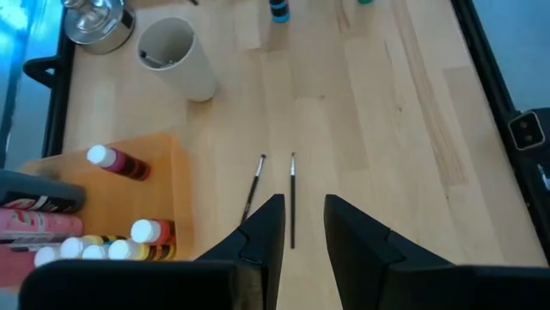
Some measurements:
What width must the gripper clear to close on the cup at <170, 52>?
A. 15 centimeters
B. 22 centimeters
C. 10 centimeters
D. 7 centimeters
D
